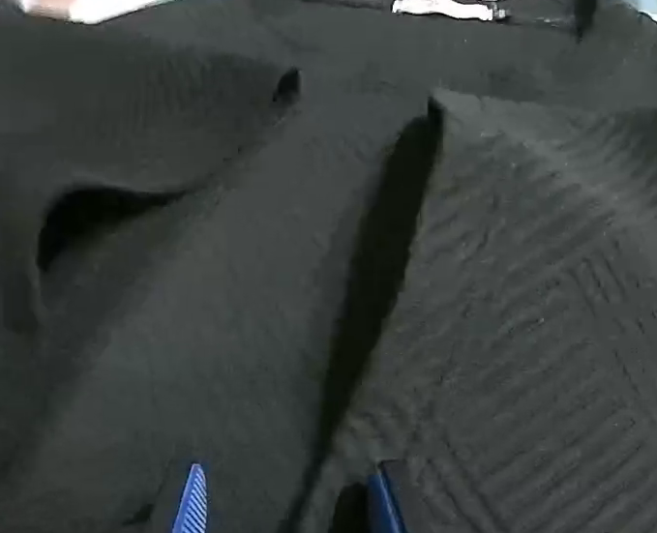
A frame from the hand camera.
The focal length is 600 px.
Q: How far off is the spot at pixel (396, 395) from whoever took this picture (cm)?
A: Maybe 13.5 cm.
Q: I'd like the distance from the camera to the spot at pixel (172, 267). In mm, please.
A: Close to 180 mm.
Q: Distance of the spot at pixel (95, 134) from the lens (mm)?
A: Close to 224 mm.
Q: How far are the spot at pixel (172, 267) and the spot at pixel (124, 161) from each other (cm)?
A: Estimated: 6.0 cm.
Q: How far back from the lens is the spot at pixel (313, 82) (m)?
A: 0.253 m, roughly.
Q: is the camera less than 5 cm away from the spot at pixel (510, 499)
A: no
